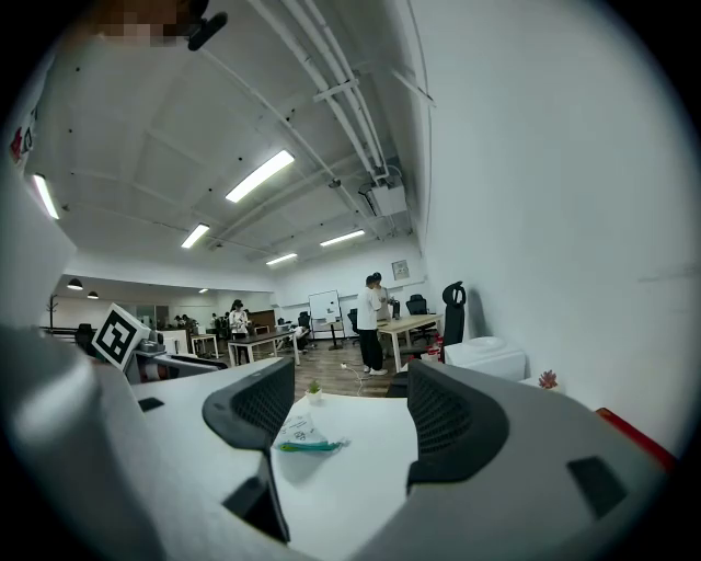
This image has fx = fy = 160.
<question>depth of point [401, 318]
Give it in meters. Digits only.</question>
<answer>3.202</answer>
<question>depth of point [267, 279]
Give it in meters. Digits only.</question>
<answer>6.250</answer>
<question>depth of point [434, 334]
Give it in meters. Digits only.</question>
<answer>3.928</answer>
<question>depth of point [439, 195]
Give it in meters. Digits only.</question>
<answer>1.291</answer>
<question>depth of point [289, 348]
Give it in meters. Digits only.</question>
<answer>4.920</answer>
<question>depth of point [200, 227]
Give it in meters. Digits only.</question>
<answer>2.498</answer>
